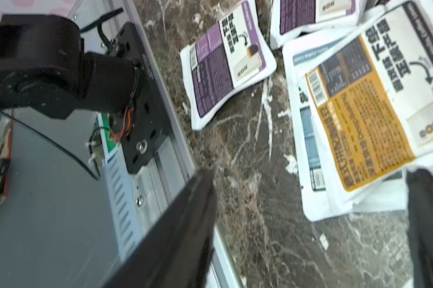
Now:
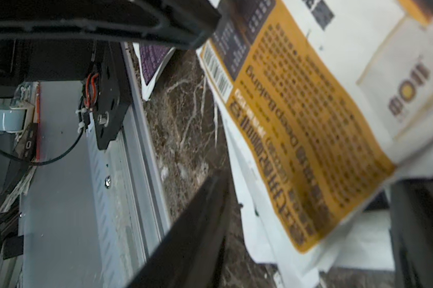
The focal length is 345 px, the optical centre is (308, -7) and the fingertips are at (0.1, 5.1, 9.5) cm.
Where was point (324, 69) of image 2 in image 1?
[391, 109]
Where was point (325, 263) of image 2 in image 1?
[357, 199]
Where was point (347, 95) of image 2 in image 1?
[400, 123]
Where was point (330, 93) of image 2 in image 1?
[391, 120]
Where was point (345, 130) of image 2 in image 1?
[394, 137]
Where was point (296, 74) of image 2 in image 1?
[374, 106]
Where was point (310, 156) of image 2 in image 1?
[369, 145]
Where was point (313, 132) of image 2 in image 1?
[374, 135]
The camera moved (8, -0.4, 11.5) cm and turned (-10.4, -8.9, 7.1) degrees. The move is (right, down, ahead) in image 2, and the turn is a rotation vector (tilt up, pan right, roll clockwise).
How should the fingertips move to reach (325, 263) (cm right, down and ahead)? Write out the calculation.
Same point in image 1: (357, 199)
Lens distortion: small
Corrected for the turn = (357, 199) rotated by (10.4, 8.9, -7.1) degrees = (427, 117)
Shift in y = 117 - 263 = -146 px
Pixels from centre = 117 - (-7) = 124 px
Depth = (focal length * move down - pixels from centre * move ahead) / shift = (345 * (-0.4) - 124 * 11.5) / (-146) = (-138 - 1426) / (-146) = -1564 / (-146) = 10.7 cm
Right of the camera: about 0.5 cm
Down from the camera: about 7.8 cm
Offset = (right, down, depth) - fingertips = (0.5, 7.8, 10.7) - (0.1, 5.1, 9.5) = (0.4, 2.7, 1.2) cm
If I closed now, would that point be between the fingertips? no
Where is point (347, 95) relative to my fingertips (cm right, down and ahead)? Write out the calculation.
Same point in image 1: (400, 123)
Lens distortion: small
Corrected for the turn = (400, 123) rotated by (10.4, 8.9, -7.1) degrees = (466, 45)
Shift in x = 466 - 347 = 119 px
Pixels from centre = 466 - 308 = 158 px
Depth = (focal length * move right - pixels from centre * move ahead) / shift = (345 * 8 - 158 * 11.5) / 119 = (2760 - 1817) / 119 = 943 / 119 = 7.9 cm
Right of the camera = (x - centre x) * depth / focal length = (347 - 308) * 7.9 / 345 = 0.9 cm
Down from the camera = (y - centre y) * depth / focal length = (95 - (-7)) * 7.9 / 345 = 2.3 cm
Offset = (right, down, depth) - fingertips = (0.9, 2.3, 7.9) - (0.1, 5.1, 9.5) = (0.8, -2.8, -1.6) cm
If I closed now, would that point be between the fingertips? no
